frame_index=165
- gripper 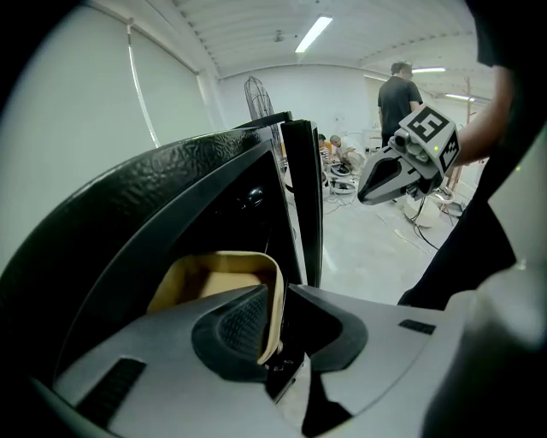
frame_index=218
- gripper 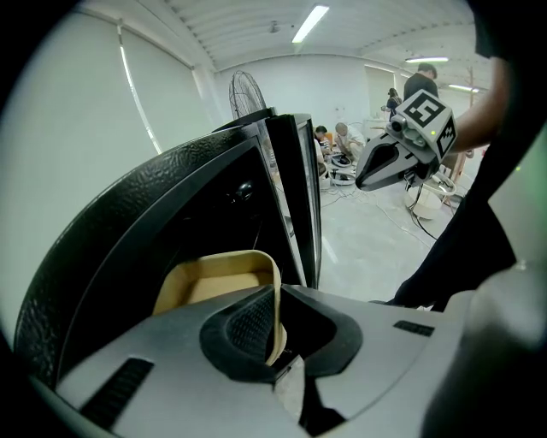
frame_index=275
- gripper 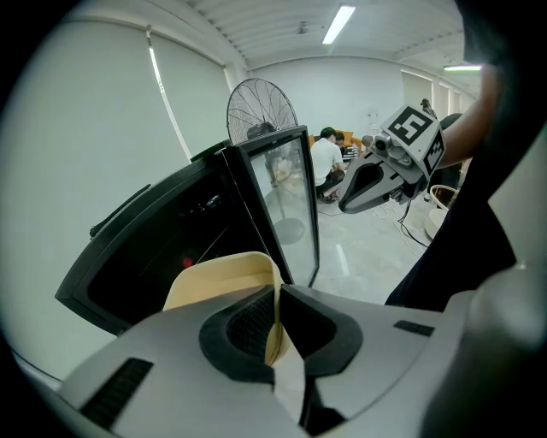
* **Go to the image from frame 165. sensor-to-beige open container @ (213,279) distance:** 16 cm
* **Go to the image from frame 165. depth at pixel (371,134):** 257 cm
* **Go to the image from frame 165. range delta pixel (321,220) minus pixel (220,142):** 22 cm
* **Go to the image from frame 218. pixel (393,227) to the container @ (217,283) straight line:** 164 cm
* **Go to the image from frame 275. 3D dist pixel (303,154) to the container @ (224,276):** 53 cm
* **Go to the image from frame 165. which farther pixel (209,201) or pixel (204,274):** pixel (204,274)
